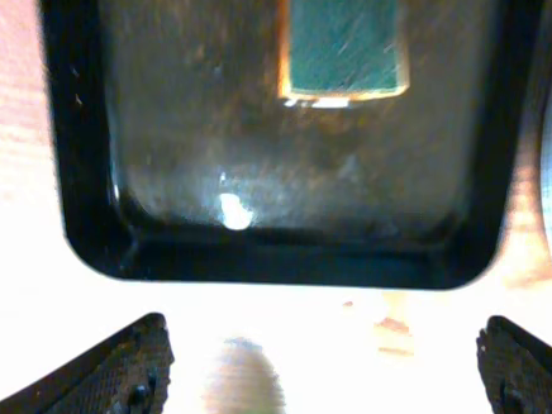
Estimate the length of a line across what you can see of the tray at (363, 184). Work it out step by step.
Physical size ≈ 19.0 cm
Edge pixels: (53, 125), (517, 125)
Size in pixels = 517 − 53 = 464 px
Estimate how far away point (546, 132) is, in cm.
20.3
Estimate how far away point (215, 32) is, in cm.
18.1
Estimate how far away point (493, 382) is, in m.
0.091
